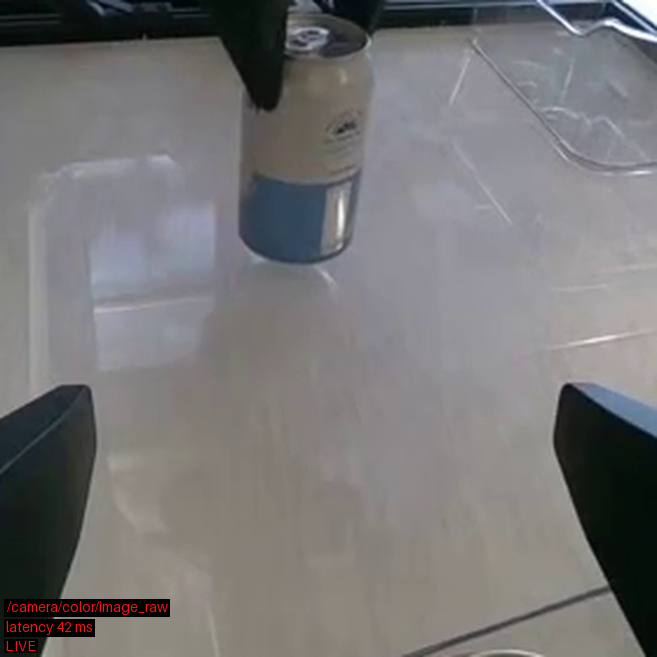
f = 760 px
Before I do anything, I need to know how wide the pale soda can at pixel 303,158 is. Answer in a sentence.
My estimate is 6.1 cm.

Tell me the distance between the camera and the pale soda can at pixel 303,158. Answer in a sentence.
Its depth is about 37.7 cm.

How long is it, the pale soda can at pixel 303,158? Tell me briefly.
around 13.0 cm

